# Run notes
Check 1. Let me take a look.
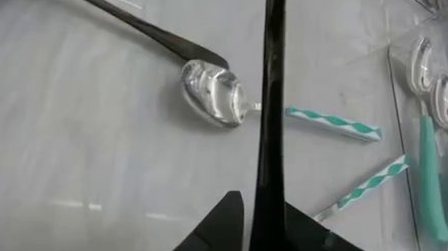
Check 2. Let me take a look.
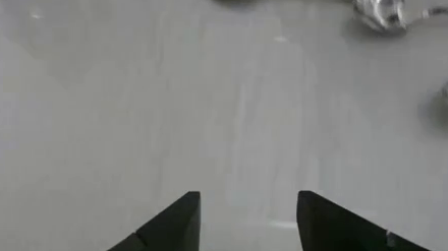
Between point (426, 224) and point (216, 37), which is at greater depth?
Point (216, 37).
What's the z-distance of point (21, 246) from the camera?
It's 0.20 metres away.
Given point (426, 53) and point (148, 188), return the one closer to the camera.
Looks like point (148, 188).
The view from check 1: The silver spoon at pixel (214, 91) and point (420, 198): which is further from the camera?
Point (420, 198) lies farther out.
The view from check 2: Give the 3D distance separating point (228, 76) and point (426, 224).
Around 0.16 metres, point to point.
